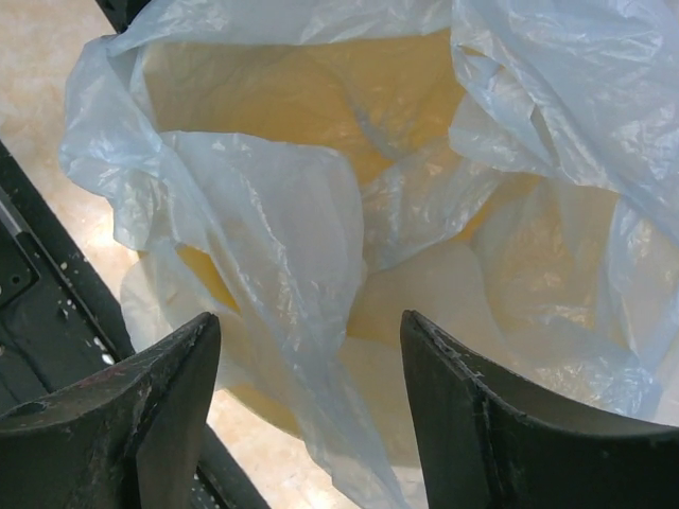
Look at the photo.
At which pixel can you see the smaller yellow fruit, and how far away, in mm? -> I don't see a smaller yellow fruit.
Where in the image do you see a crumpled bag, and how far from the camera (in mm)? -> x=296, y=223, 150 mm
